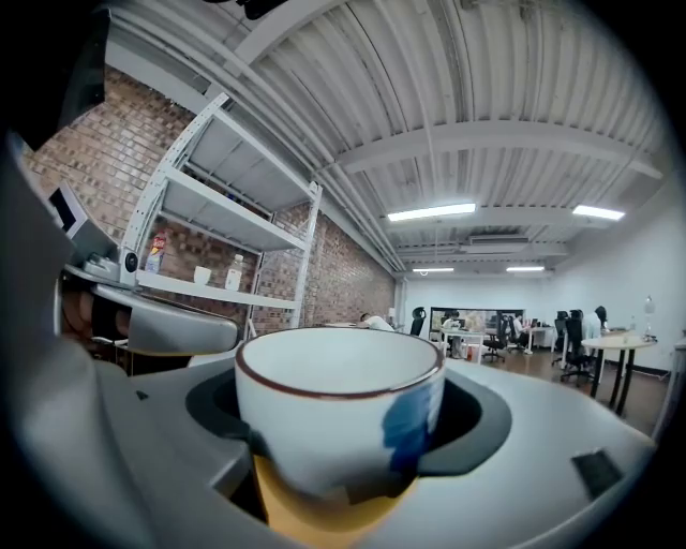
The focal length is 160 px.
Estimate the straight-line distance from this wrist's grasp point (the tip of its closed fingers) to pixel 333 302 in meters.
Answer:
2.334

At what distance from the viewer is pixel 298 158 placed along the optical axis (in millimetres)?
1454

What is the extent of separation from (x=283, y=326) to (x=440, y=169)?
2.696 m

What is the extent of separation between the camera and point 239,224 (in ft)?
2.611

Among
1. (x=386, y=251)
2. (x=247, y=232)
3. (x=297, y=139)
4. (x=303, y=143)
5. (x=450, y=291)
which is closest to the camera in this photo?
(x=247, y=232)

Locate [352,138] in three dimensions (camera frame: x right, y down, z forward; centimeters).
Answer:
(10.1, -154.0, 152.5)

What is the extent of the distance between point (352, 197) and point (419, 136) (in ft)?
4.378

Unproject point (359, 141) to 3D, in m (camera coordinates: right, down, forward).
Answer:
(0.188, -1.530, 1.546)

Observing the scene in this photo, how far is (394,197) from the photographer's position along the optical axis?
7.987ft

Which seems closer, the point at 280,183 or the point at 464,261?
the point at 280,183

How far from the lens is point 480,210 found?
6.941 feet

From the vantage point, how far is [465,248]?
117.15 inches

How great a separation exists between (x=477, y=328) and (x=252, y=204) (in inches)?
217.26

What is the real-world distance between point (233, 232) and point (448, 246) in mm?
4064

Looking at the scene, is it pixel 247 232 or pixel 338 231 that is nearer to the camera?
pixel 247 232

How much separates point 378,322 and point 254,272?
170.7 centimetres

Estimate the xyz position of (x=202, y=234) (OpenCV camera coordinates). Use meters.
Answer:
(-1.037, -0.291, 0.947)

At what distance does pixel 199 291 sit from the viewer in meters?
0.528

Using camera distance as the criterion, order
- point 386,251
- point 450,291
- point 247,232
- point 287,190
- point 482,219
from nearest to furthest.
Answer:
point 247,232, point 287,190, point 482,219, point 386,251, point 450,291

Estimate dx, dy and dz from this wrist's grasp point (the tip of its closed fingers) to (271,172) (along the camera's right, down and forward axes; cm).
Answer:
(-45.4, -71.0, 78.5)

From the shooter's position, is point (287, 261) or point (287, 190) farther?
point (287, 261)

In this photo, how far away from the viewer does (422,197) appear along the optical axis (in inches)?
90.49

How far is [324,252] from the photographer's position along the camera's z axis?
2.188 meters

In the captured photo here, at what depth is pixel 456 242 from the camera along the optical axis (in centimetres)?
331.5

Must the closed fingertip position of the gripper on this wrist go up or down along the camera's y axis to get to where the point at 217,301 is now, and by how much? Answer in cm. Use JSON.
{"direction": "down", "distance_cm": 16.3}

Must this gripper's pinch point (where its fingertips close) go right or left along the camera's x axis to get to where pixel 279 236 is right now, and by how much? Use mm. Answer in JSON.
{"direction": "left", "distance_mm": 365}

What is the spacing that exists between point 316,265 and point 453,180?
2.239 m
